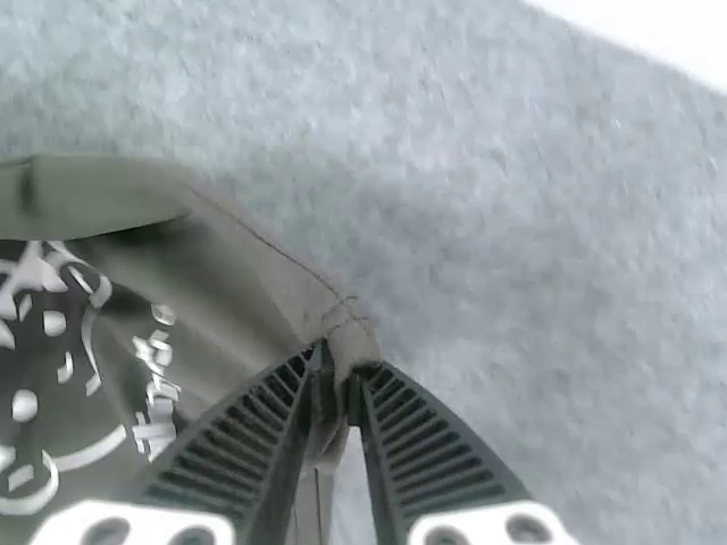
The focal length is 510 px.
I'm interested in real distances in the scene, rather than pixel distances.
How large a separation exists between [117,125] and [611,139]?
0.263 metres

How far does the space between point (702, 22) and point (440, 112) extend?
0.551 feet

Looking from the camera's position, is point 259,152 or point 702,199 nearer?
point 259,152

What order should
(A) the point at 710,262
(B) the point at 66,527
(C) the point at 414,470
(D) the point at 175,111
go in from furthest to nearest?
(A) the point at 710,262, (D) the point at 175,111, (C) the point at 414,470, (B) the point at 66,527

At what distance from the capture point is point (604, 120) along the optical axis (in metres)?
0.292

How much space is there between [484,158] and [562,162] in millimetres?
45

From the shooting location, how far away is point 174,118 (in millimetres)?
257

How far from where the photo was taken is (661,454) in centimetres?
27.6

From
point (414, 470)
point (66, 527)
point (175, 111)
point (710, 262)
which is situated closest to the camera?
point (66, 527)

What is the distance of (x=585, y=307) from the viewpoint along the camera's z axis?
0.278m

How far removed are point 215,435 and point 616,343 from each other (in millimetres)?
245

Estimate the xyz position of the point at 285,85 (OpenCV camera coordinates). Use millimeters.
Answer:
(-46, -98, 267)

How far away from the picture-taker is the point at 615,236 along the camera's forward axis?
285mm

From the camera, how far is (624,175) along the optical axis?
290mm

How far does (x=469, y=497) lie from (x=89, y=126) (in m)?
0.252

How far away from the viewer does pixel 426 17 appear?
0.284 meters

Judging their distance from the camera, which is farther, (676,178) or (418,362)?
(676,178)

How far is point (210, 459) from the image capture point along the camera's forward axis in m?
0.088

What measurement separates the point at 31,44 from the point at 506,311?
0.274 m

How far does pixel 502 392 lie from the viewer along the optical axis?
268 millimetres

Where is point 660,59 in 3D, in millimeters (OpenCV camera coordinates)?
(168, -125, 301)

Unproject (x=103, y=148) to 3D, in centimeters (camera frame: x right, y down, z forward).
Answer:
(-13.2, -6.1, 25.0)

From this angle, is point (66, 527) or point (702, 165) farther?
point (702, 165)
